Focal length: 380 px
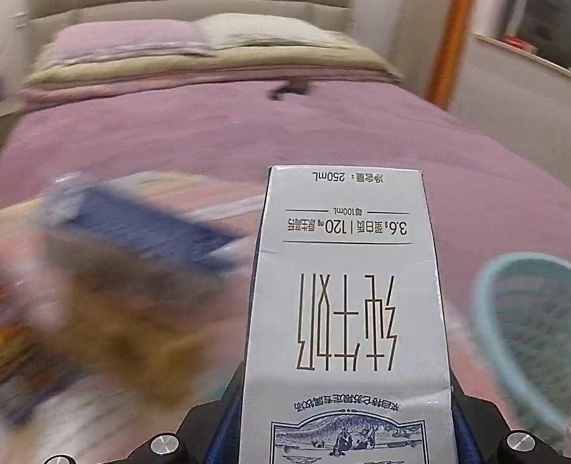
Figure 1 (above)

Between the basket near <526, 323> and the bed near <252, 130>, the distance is 33.0 inches.
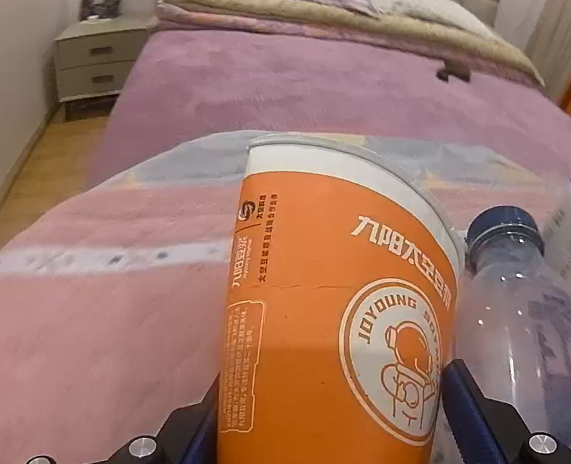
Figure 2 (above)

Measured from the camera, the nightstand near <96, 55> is 58.5 inches away.
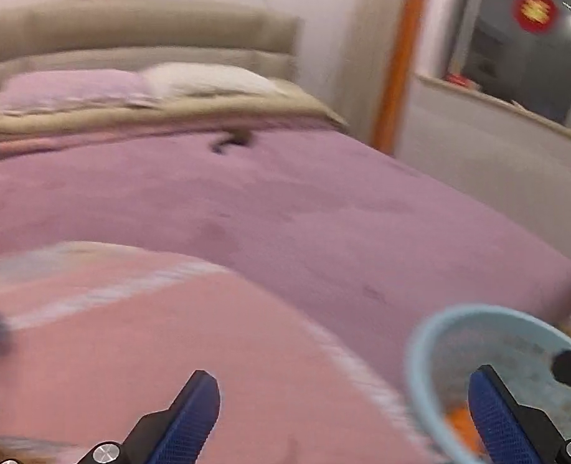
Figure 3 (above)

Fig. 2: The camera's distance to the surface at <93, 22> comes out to 60.7 inches.
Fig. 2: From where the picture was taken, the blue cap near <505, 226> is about 6.3 inches away.
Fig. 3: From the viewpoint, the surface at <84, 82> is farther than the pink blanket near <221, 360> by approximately 43.3 inches.
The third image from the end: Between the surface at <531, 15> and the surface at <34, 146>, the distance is 94.7 inches.
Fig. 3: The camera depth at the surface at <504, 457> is 2.8 inches.
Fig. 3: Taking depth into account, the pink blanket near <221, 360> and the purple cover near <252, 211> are 27.0 inches apart.
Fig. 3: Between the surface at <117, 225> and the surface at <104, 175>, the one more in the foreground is the surface at <117, 225>.
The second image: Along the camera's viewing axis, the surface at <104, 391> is 4.7 inches out.
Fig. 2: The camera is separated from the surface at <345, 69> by 39.0 inches.
